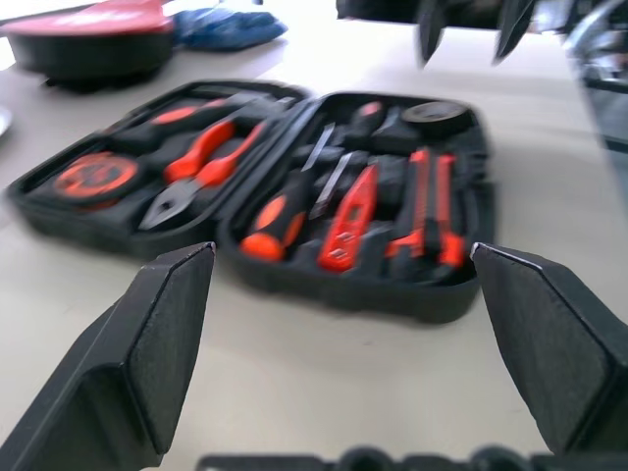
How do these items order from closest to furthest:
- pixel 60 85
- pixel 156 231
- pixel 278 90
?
1. pixel 156 231
2. pixel 278 90
3. pixel 60 85

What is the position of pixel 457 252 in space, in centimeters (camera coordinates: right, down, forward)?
(7.3, 0.7, 19.2)

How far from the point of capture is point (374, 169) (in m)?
0.249

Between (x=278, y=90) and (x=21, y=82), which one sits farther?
(x=21, y=82)

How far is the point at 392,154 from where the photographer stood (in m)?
0.289

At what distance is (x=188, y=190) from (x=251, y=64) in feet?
1.164

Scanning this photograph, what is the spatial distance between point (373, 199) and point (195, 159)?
0.386ft

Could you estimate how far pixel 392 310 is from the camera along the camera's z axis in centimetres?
18.0

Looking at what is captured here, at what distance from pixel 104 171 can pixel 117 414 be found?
0.685 feet

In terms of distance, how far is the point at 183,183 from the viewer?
229 millimetres

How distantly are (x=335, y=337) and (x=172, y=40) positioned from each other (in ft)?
1.467

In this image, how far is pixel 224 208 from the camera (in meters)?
0.212

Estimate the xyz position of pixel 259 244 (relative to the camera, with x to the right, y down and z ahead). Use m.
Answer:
(-0.026, 0.003, 0.192)

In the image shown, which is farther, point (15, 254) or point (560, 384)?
point (15, 254)

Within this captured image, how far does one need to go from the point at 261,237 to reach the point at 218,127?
0.131 meters

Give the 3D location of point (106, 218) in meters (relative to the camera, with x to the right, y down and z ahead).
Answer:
(-0.112, -0.011, 0.210)

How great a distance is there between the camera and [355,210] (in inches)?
8.58

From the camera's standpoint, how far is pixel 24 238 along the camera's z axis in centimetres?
22.4

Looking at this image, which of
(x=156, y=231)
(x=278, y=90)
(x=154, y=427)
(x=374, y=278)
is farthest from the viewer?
(x=278, y=90)

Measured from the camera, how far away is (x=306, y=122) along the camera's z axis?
0.292 meters

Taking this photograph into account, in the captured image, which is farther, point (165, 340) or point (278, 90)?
point (278, 90)

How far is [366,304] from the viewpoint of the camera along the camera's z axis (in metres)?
0.181

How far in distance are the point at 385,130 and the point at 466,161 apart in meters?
0.067
